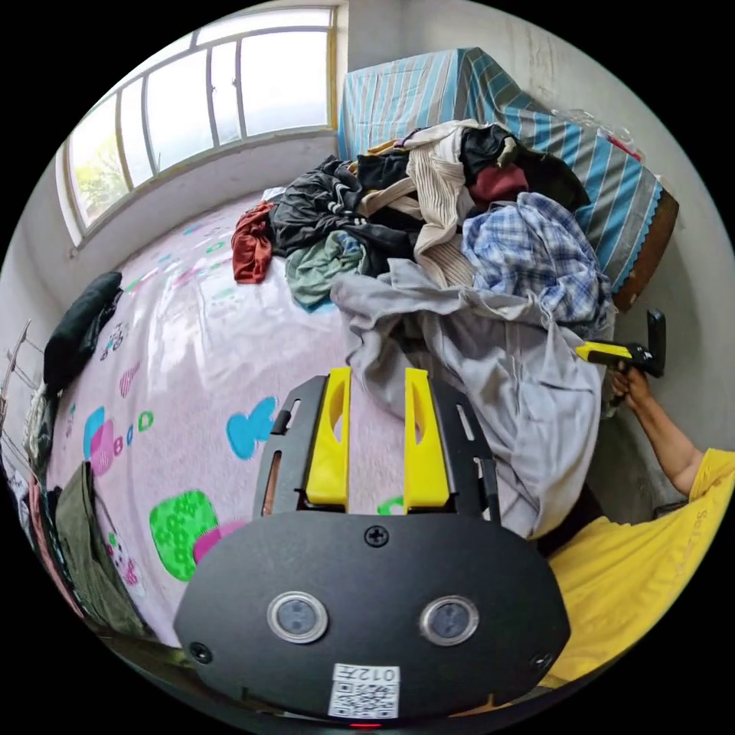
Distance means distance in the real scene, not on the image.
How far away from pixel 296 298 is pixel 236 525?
42.3 centimetres

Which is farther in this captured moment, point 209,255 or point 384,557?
point 209,255

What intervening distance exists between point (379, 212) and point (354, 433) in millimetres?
701

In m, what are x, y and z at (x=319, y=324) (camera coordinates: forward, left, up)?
(0.395, 0.099, 0.095)

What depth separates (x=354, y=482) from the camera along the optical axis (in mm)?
245

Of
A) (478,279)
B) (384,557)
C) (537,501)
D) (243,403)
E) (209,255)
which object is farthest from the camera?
(209,255)

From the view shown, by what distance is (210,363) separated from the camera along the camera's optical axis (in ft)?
1.141

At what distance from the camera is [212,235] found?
30.13 inches

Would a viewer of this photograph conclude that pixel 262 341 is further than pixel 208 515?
Yes

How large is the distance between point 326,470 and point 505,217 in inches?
22.95

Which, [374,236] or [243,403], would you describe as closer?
[243,403]

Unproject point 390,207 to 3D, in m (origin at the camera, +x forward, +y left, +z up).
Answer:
(0.583, -0.061, 0.548)

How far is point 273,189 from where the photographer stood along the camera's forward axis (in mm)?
1011

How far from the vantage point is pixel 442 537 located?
0.151ft

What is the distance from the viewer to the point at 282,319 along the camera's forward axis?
1.323 ft

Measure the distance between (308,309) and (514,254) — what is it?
44.4 cm

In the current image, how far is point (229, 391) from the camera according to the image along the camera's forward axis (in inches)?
12.44

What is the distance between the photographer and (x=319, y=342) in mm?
372

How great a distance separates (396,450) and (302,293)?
370 millimetres

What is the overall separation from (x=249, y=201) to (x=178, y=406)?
5.211 feet

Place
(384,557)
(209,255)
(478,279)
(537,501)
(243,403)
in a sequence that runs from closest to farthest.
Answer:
1. (384,557)
2. (537,501)
3. (243,403)
4. (478,279)
5. (209,255)

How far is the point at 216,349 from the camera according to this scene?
366 millimetres

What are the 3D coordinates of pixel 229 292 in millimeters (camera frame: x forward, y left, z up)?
(472, 375, 214)
